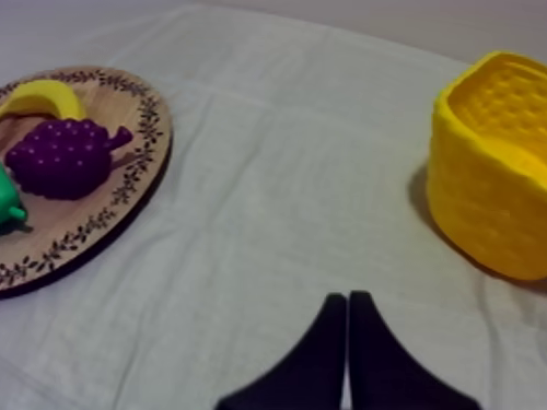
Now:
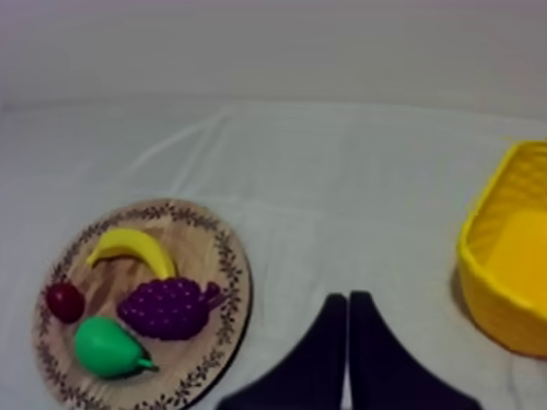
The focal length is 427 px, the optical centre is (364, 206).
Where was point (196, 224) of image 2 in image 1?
[124, 89]
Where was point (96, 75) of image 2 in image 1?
out of view
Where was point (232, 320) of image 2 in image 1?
[136, 180]
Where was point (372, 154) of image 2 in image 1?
[331, 64]
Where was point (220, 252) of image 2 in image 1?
[143, 115]
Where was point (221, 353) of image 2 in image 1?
[113, 213]
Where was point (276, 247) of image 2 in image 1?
[208, 123]
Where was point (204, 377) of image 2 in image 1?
[83, 239]
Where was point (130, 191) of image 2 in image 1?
[61, 62]
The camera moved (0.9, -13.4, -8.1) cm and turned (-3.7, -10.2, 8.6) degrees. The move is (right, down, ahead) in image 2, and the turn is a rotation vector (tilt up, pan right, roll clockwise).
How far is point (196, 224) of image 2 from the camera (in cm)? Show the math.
In image 1: (124, 89)
Lens distortion: too large to triangulate
Depth ≈ 49.1 cm
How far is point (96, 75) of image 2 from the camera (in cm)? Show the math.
In image 1: out of view, so can't triangulate
Depth ≈ 66.1 cm
